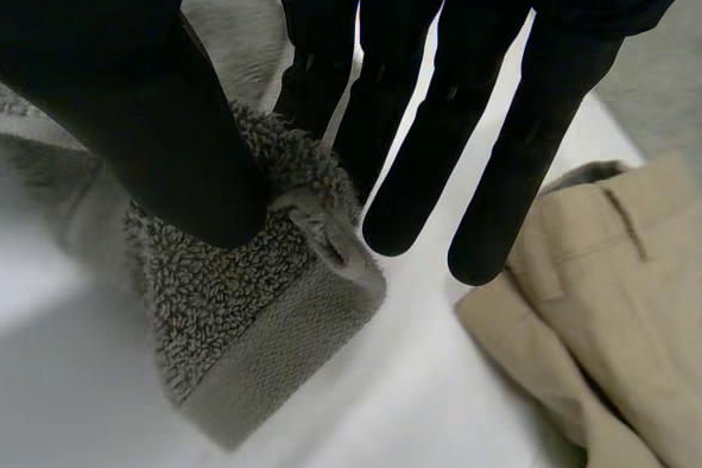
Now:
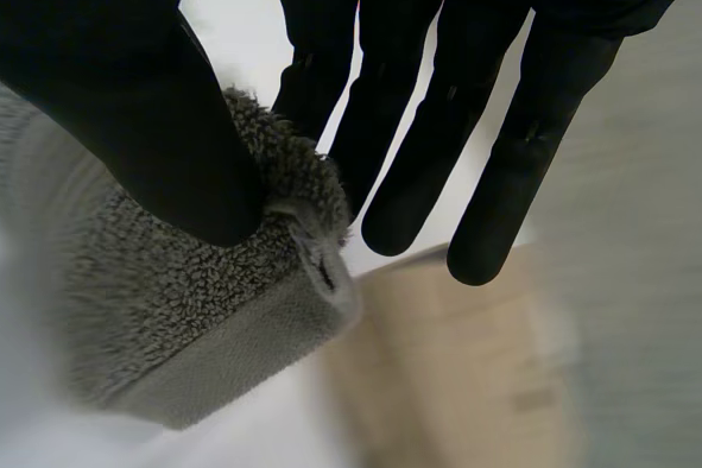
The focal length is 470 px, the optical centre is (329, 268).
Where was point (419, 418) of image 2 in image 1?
[597, 363]
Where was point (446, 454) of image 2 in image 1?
[638, 399]
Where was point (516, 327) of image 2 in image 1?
[682, 246]
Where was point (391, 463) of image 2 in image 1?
[574, 418]
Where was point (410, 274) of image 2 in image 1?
[553, 205]
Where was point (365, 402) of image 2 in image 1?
[528, 354]
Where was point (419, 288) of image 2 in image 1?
[568, 217]
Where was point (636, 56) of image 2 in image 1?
out of view
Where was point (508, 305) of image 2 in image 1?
[669, 223]
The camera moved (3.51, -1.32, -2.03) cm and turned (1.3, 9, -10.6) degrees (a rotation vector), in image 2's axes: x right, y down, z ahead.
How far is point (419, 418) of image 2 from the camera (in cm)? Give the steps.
In image 1: (597, 363)
Lens distortion: small
With the camera's turn undone = (597, 363) rotated by (-1.3, -9, 10.6) degrees = (487, 405)
Shift in x = 487 - 419 = 68 px
Pixels from centre = 487 - 329 = 158 px
Depth = (focal length · move right - pixels from centre · move ahead) / shift = (470 · 3.51 - 158 · (-2.03)) / 68 = (1649.7 - (-320.74)) / 68 = 1970.44 / 68 = 29.0 cm
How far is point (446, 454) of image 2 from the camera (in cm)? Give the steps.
In image 1: (638, 399)
Lens distortion: small
With the camera's turn undone = (638, 399) rotated by (-1.3, -9, 10.6) degrees = (516, 444)
Shift in x = 516 - 446 = 70 px
Pixels from centre = 516 - 329 = 187 px
Depth = (focal length · move right - pixels from centre · move ahead) / shift = (470 · 3.51 - 187 · (-2.03)) / 70 = (1649.7 - (-379.61)) / 70 = 2029.31 / 70 = 29.0 cm
